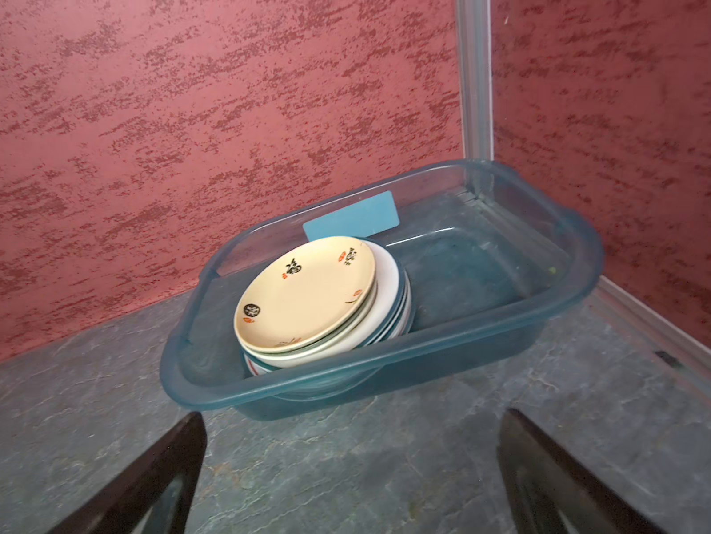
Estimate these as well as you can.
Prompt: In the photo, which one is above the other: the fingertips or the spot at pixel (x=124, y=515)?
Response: The fingertips.

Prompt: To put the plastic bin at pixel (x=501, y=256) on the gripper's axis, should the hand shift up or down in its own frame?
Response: Down.

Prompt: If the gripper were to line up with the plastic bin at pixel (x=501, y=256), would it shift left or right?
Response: Right.

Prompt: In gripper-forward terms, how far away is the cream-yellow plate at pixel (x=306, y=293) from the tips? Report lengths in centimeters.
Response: 20.9 centimeters.

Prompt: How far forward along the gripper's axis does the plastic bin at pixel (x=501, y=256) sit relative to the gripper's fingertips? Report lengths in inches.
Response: 9.6 inches.

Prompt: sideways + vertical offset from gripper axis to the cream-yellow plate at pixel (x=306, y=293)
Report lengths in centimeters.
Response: 4.0 centimeters left, 8.7 centimeters down.

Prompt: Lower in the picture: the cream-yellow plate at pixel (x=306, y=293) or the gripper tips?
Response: The gripper tips.

